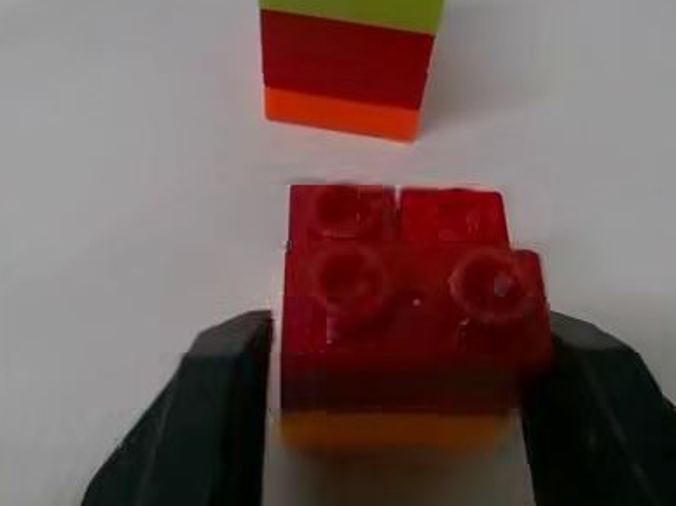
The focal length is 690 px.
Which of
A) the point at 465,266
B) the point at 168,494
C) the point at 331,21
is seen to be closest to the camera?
the point at 168,494

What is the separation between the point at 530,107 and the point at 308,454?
9.7cm

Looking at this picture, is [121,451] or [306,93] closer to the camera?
[121,451]

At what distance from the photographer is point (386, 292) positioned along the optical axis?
0.082m

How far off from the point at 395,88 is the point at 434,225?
0.051 meters

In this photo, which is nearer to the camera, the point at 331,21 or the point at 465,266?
the point at 465,266

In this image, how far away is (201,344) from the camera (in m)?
0.088

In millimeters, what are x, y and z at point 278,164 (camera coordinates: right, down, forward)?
(-12, -18, 144)

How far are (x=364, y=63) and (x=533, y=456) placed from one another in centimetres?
8.1

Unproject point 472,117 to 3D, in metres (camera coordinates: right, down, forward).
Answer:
(0.030, -0.030, 0.155)

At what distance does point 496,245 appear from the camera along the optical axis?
9.1cm

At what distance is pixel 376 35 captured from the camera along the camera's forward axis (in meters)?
0.129

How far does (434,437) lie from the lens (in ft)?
0.317

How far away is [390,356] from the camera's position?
80 mm

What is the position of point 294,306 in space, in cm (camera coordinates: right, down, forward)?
(-0.5, 0.7, 8.5)

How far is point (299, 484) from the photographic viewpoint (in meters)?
0.100

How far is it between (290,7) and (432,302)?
0.070 metres

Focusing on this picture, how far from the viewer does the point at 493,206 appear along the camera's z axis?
0.335ft

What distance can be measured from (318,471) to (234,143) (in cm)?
7.4

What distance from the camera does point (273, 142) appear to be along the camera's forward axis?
14.7 centimetres

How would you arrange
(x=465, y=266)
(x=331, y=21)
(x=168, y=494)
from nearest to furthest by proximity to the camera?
(x=168, y=494)
(x=465, y=266)
(x=331, y=21)

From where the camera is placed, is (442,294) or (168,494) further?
(442,294)
